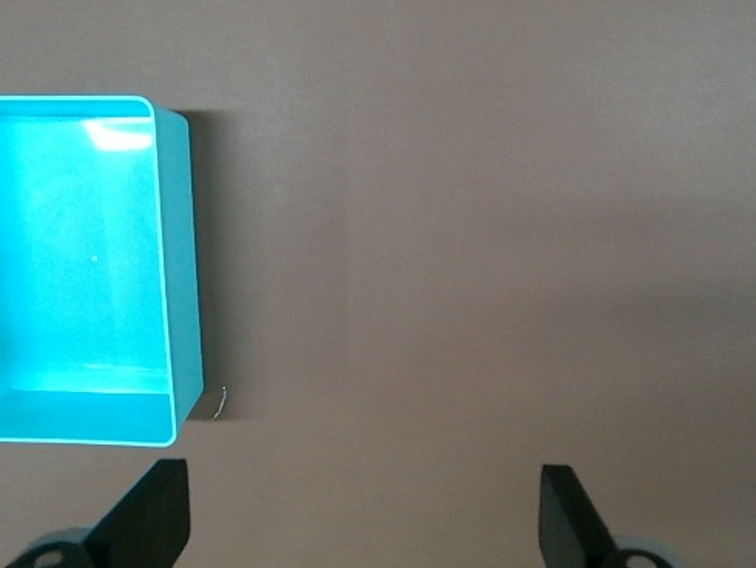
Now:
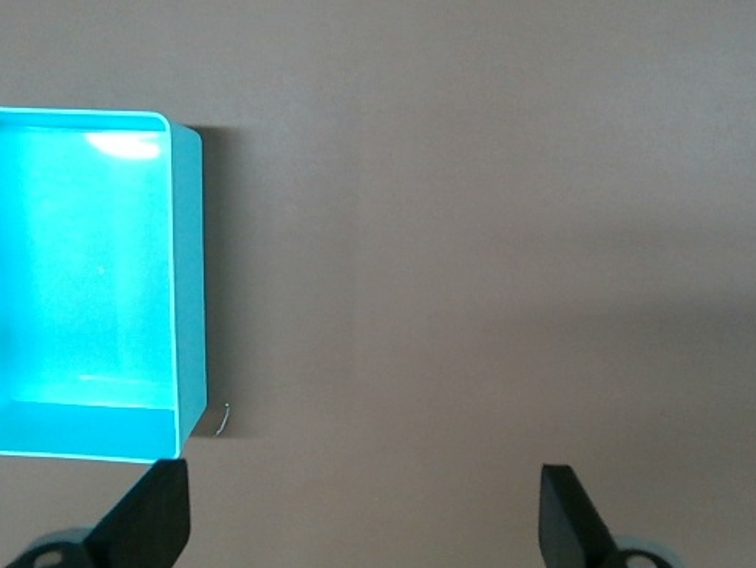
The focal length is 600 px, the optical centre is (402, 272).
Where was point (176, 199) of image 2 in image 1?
[164, 184]
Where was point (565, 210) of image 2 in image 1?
[554, 184]
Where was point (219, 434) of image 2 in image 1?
[217, 417]
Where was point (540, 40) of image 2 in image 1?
[524, 13]
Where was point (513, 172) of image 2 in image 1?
[500, 147]
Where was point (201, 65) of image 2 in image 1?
[185, 49]
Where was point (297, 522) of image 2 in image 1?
[296, 502]
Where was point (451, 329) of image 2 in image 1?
[443, 306]
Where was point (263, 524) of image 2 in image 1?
[263, 505]
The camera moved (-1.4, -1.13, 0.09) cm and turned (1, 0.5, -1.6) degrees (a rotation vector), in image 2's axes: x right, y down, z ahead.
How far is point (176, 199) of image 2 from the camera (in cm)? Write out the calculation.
Same point in image 1: (164, 184)
Lens distortion: small
With the camera's turn undone = (164, 184) rotated by (-1, -0.5, 1.6) degrees = (161, 188)
Shift in x = 161 − 176 = -15 px
Pixels from centre = 161 − 402 = -241 px
Depth = (focal length × move right − pixels from centre × move ahead) / shift = (600 × (-1.4) − (-241) × 0.09) / (-15) = (-840 − (-21.69)) / (-15) = -818.31 / (-15) = 54.6 cm
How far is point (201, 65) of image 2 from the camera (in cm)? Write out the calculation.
Same point in image 1: (185, 49)
Lens distortion: small
With the camera's turn undone = (185, 49) rotated by (-1, -0.5, 1.6) degrees = (187, 54)
Shift in x = 187 − 201 = -14 px
Pixels from centre = 187 − 402 = -215 px
Depth = (focal length × move right − pixels from centre × move ahead) / shift = (600 × (-1.4) − (-215) × 0.09) / (-14) = (-840 − (-19.35)) / (-14) = -820.65 / (-14) = 58.6 cm
